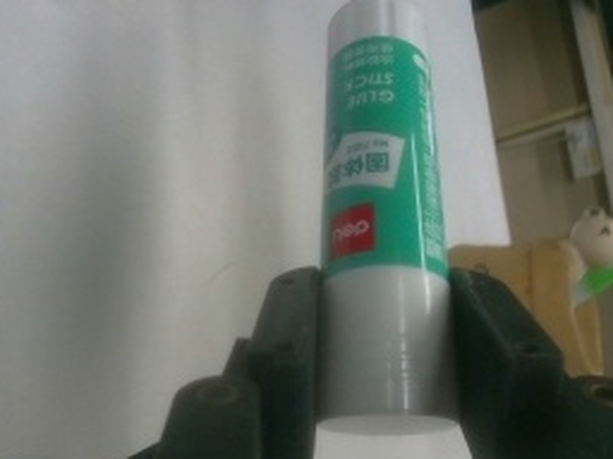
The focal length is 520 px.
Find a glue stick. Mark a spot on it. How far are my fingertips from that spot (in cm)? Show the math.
Where the fingertips would meet: at (378, 305), depth ≈ 11.2 cm
Glue stick: at (389, 393), depth ≈ 7.1 cm
Forward = object depth − fingertip depth = 7.1 − 11.2 = -4.1 cm
Right of the fingertips ≈ -0.2 cm
Down from the fingertips ≈ 1.0 cm
Distance = √(forward² + right² + down²) = √((-4.1)² + (-0.2)² + 1.0²) = 4.2 cm
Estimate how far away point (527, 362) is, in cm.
6.3
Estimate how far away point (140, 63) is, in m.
0.15
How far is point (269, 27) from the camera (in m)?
0.21
